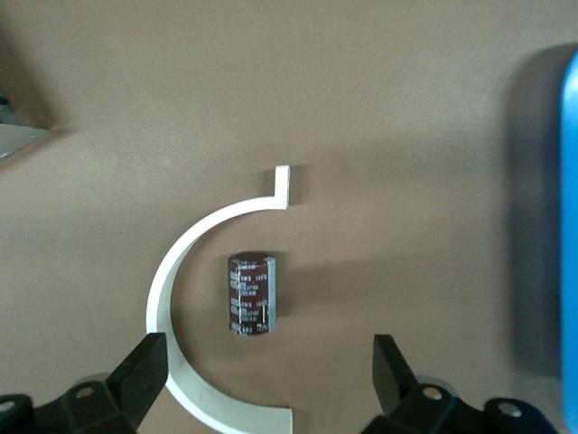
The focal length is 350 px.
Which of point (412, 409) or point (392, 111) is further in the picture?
point (392, 111)

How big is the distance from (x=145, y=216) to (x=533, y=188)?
0.25 m

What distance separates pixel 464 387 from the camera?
0.25 m

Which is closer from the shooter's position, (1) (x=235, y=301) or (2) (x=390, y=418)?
(2) (x=390, y=418)

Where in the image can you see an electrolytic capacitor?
(251, 295)

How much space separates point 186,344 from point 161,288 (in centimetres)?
5.5

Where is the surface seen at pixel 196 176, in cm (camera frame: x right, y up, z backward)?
(-6.1, 2.8, -22.4)

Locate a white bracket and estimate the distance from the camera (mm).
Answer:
(170, 268), 210 mm

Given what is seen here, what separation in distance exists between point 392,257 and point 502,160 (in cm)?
9.2

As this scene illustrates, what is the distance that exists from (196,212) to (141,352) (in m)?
0.11

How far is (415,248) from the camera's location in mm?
231

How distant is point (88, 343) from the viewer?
24.5cm

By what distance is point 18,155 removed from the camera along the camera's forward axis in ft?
0.73

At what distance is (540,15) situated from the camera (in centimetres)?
20.6

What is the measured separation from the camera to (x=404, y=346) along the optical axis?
243 millimetres

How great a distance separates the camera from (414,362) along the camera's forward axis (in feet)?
0.80

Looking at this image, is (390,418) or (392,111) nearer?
(390,418)

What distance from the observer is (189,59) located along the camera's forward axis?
0.21 m

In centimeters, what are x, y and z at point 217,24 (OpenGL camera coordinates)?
(-4.5, 11.8, -20.9)
